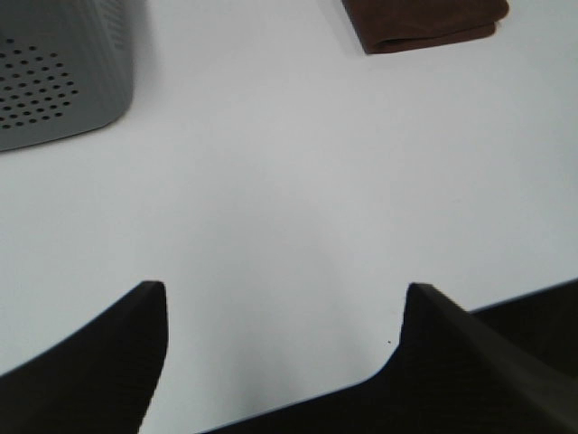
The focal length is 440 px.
A string stretched from the surface at (78, 24) to the surface at (13, 150) would measure six inches.
Seen from the camera, the surface at (13, 150) lies at a depth of sixteen inches.
Of the surface at (223, 166) and the surface at (407, 393), the one farther from the camera is the surface at (223, 166).
Given the surface at (173, 100) and the surface at (292, 261), the farther one from the lens is the surface at (173, 100).
The estimated depth of the surface at (346, 345) from the camera is thirteen inches.
The surface at (223, 166) and the surface at (407, 393) are nine inches apart.
In camera coordinates, the surface at (78, 24) has a depth of thirteen inches.
